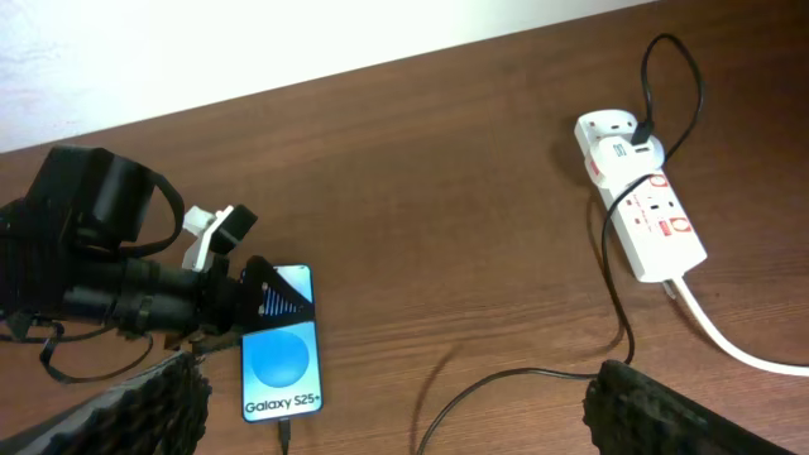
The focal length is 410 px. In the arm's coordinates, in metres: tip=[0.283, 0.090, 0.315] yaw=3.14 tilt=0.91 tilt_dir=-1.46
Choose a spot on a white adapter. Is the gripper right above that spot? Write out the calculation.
White adapter: pixel (659, 238)
Spot straight below the gripper: (453, 422)
Gap right in the picture ≈ 0.214 m
Gap up in the picture ≈ 0.166 m
Picture right, in the arm's axes = (cos(yaw), sin(yaw)) = (cos(3.14), sin(3.14)) = (-1.000, 0.002)
Picture up, in the arm's axes = (-sin(yaw), cos(yaw)) = (-0.002, -1.000)
Move = gap right * picture right + gap up * picture up = 0.214 * (-1.000, 0.002) + 0.166 * (-0.002, -1.000) = (-0.214, -0.166) m
Goal = tip + move = (0.283, 0.090) + (-0.214, -0.166) = (0.069, -0.076) m
Distance to move = sqrt((-0.214)^2 + (-0.166)^2) = 0.271 m
Lined up (within 0.02 m)? 0.271 >= 0.02, so no
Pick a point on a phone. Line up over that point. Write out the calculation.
Phone: pixel (282, 391)
Spot straight below the gripper: (453, 422)
Gap right in the picture ≈ -0.167 m
Gap up in the picture ≈ 0.027 m
Picture right, in the arm's axes = (cos(yaw), sin(yaw)) = (cos(3.14), sin(3.14)) = (-1.000, 0.002)
Picture up, in the arm's axes = (-sin(yaw), cos(yaw)) = (-0.002, -1.000)
Move = gap right * picture right + gap up * picture up = -0.167 * (-1.000, 0.002) + 0.027 * (-0.002, -1.000) = (0.167, -0.027) m
Goal = tip + move = (0.283, 0.090) + (0.167, -0.027) = (0.450, 0.063) m
Distance to move = sqrt(0.167^2 + (-0.027)^2) = 0.169 m
Already lined up (within 0.02 m)? 0.169 >= 0.02, so no
